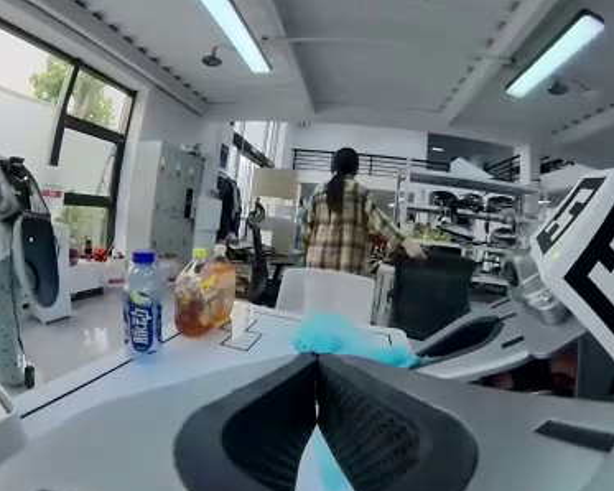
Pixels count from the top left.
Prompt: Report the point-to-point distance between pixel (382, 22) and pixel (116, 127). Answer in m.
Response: About 3.31 m

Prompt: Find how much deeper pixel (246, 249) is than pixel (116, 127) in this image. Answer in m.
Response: About 1.89 m

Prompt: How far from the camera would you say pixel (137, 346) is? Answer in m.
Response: About 0.40 m

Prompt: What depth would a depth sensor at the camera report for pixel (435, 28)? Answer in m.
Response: About 1.58 m

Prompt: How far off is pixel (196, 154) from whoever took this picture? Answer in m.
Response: About 3.31 m

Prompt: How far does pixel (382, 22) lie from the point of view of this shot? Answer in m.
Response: About 1.66 m

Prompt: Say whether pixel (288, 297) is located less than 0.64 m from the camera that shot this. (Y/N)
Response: N

